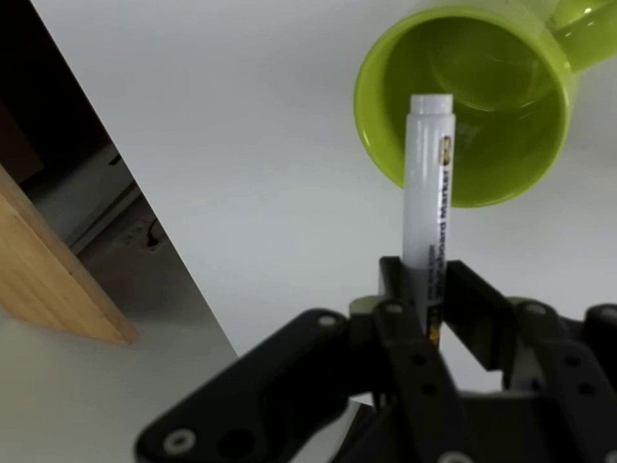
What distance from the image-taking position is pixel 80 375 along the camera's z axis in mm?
1083

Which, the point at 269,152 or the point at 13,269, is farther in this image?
the point at 13,269

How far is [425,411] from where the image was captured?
8.2 cm

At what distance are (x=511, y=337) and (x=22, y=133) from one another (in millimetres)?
1775

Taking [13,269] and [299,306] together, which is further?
[13,269]

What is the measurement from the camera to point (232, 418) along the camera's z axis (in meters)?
0.090

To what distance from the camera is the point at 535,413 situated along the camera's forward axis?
8.8cm

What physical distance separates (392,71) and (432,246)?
102 mm

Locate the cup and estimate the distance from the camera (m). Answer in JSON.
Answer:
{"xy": [500, 148], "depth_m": 0.224}

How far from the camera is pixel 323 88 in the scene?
0.320 m

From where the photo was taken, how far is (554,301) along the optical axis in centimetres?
33.8

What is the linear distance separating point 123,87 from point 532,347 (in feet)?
1.340

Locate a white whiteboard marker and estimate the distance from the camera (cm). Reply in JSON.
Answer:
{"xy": [427, 192], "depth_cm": 14.9}

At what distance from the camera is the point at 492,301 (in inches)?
5.09

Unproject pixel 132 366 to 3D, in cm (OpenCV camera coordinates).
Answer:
(-38.3, 29.6, 106.6)

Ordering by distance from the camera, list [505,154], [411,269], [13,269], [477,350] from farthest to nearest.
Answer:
[13,269] > [505,154] > [411,269] > [477,350]

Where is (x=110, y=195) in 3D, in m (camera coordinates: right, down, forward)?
(-0.660, -0.120, 1.639)

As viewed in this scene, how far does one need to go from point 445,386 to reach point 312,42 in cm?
26.2

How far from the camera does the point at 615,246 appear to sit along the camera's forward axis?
0.941 ft
